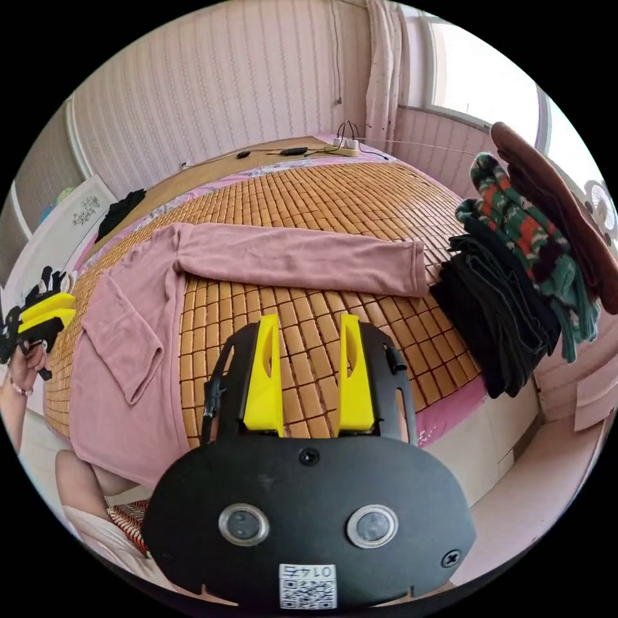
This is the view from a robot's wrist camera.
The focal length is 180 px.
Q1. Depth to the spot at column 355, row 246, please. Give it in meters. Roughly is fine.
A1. 0.32 m from the camera.

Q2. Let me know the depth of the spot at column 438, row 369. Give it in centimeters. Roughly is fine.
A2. Looks like 21 cm.

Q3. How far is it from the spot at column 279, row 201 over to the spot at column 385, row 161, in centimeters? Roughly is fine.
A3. About 69 cm, straight-line.

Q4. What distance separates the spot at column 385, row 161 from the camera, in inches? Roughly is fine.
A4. About 26 in.

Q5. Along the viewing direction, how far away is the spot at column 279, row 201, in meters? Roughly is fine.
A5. About 0.47 m.

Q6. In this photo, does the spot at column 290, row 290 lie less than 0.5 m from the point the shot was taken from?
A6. yes

